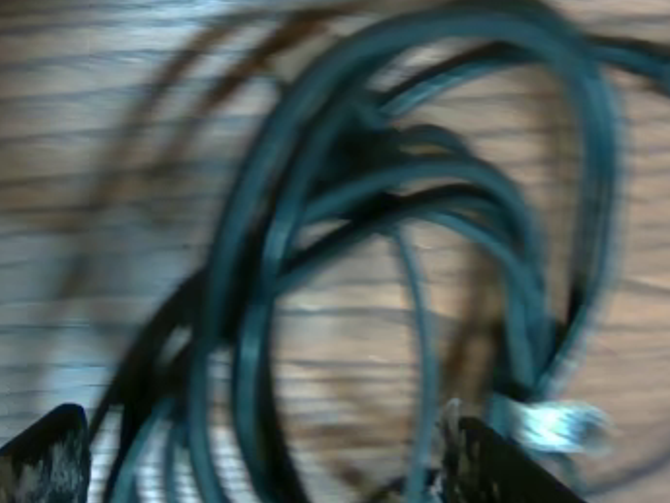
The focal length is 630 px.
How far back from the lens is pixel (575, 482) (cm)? Its depth is about 21.3 cm.
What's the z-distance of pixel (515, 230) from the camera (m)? It's roughly 0.145 m from the lens.
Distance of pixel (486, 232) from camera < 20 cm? yep
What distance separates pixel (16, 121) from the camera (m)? Around 0.100 m.
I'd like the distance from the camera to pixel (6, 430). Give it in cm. 12.7 cm from the camera.
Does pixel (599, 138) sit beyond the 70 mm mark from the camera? yep
